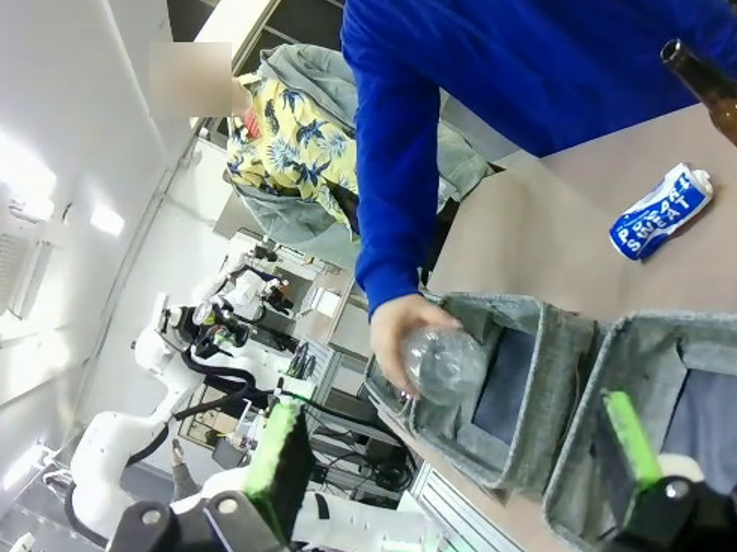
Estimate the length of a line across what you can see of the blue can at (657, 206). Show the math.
True size ≈ 5.3 cm
Endpoints: (646, 194), (678, 229)
Apparent size = √((678 - 646)² + (229 - 194)²) = 47 px
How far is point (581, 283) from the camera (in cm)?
72.6
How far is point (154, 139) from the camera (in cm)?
445.3
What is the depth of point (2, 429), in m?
2.88
